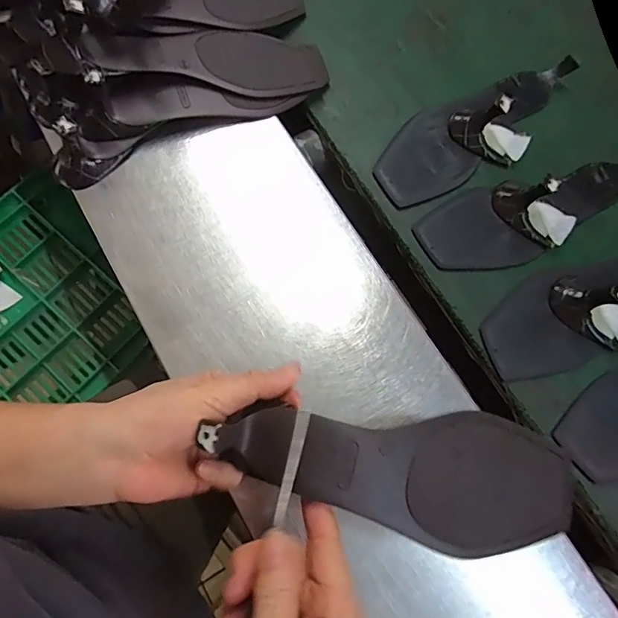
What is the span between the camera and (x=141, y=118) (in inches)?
16.40

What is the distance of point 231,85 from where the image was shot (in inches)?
17.11

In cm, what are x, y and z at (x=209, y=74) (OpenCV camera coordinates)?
(-9.4, -22.1, 43.2)

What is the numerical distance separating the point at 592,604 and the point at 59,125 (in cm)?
53.9

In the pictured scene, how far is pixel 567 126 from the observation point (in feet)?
1.555

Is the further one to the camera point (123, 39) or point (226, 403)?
point (123, 39)

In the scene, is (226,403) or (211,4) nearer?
(226,403)

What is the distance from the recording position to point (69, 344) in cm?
60.2

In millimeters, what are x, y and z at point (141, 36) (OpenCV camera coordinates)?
(-156, -253, 426)

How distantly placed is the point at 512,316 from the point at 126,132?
15.11 inches

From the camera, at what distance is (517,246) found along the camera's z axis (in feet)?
1.407

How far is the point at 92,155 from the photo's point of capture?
1.310 ft

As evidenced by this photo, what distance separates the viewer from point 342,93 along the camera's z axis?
471 mm

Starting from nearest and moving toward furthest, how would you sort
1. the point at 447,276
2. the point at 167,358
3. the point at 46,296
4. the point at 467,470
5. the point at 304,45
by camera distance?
the point at 467,470
the point at 167,358
the point at 447,276
the point at 304,45
the point at 46,296

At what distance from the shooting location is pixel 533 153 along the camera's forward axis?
460 millimetres

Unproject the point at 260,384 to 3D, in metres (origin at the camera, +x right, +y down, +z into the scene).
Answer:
(-0.030, 0.046, 0.282)

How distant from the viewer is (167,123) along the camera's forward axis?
422mm

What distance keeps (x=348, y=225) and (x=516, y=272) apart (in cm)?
16.1

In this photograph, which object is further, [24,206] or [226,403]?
[24,206]

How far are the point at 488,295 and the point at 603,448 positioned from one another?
0.154m

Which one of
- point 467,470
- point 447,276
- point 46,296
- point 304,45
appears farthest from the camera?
point 46,296

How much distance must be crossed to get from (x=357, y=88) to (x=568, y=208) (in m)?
0.240

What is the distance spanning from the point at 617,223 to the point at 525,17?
0.265m
